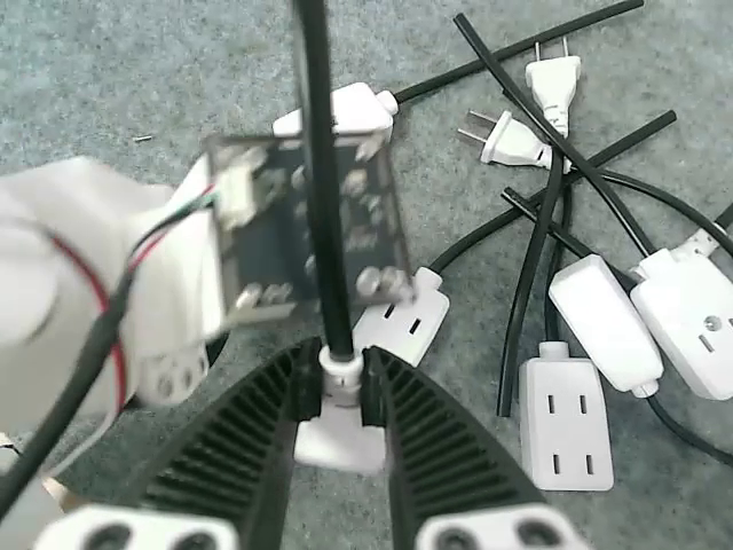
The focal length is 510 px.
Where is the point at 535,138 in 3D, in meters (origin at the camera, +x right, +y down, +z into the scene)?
(0.071, -0.061, 0.232)

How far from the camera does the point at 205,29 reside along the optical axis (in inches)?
10.56

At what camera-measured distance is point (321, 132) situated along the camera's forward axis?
0.09 meters

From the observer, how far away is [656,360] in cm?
19.0

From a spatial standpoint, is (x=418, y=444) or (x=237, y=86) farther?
(x=237, y=86)

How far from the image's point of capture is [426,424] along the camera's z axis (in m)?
0.10

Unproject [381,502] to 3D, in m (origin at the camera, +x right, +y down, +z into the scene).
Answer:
(0.002, 0.092, 0.211)

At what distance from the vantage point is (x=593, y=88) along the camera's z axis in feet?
0.81

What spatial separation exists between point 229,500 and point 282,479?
0.053 ft

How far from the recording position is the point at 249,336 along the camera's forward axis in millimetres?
231

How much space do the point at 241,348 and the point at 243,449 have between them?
0.14 m

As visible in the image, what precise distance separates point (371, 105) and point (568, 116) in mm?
93

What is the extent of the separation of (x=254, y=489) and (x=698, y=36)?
28.4cm

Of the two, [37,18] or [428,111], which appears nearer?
[428,111]

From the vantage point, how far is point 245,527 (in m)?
0.08

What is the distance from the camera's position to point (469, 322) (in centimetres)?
22.5
